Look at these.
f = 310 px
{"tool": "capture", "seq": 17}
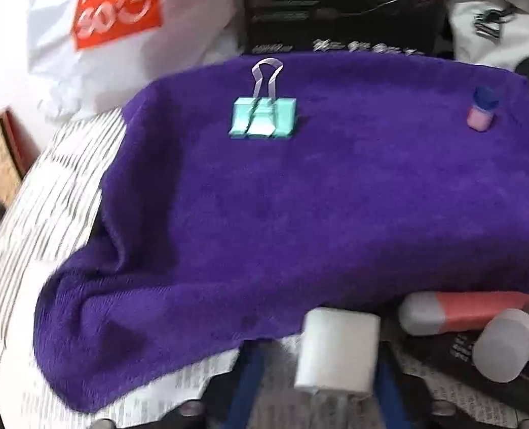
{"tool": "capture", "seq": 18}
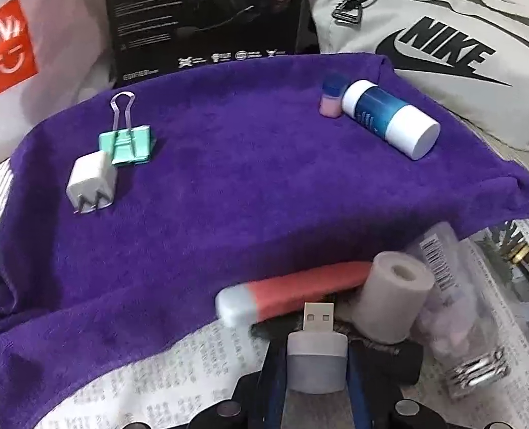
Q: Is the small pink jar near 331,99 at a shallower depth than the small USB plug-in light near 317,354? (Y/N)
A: N
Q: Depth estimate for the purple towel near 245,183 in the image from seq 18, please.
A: Maybe 7.7 inches.
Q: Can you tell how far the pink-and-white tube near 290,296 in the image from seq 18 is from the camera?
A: I'd estimate 4.8 inches.
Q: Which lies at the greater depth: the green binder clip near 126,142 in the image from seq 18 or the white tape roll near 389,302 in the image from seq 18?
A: The more distant is the green binder clip.
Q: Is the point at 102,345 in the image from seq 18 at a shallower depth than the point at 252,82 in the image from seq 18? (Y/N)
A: Y
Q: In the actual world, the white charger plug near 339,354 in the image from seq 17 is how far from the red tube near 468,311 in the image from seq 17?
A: Best guess: 2.1 inches.
